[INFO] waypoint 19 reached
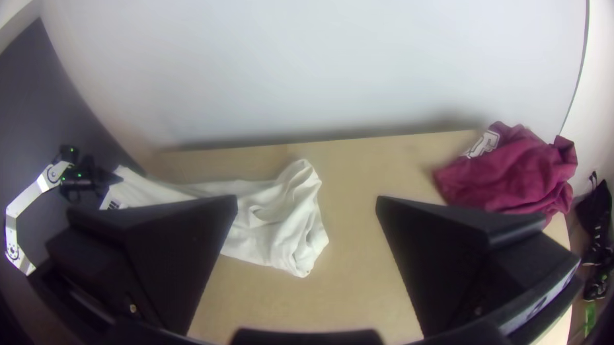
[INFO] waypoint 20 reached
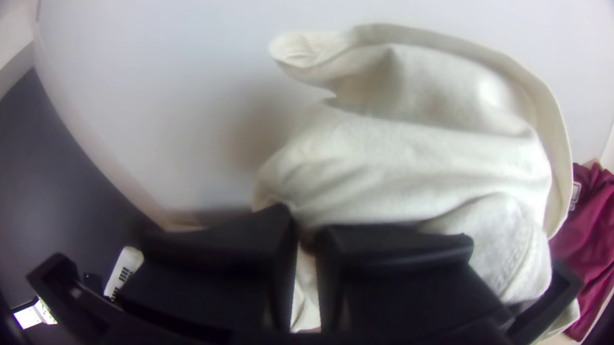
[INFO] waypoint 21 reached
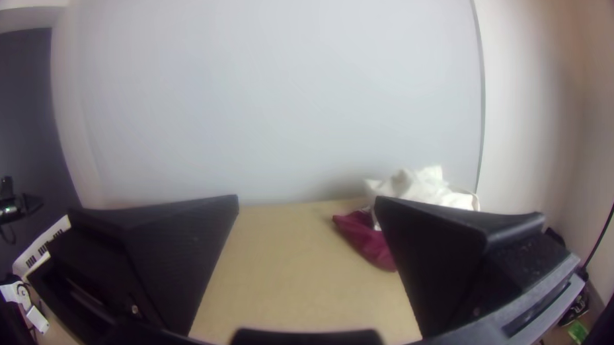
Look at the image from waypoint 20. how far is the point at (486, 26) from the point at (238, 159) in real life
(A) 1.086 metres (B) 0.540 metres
B
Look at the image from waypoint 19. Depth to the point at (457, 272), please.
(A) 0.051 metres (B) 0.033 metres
A
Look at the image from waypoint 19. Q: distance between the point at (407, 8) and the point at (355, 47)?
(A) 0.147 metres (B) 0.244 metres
A
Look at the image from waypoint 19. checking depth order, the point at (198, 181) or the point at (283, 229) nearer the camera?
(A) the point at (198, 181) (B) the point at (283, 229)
B
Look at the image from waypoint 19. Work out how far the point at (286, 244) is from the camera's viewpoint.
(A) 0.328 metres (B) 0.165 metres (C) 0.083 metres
A
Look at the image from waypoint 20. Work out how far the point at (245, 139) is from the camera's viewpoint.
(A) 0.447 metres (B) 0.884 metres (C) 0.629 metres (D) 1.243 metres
A
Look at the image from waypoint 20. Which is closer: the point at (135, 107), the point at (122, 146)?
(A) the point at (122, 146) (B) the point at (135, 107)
B
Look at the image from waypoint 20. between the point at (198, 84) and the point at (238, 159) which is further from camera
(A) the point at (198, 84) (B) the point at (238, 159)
B
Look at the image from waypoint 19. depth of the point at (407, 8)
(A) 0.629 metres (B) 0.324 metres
B
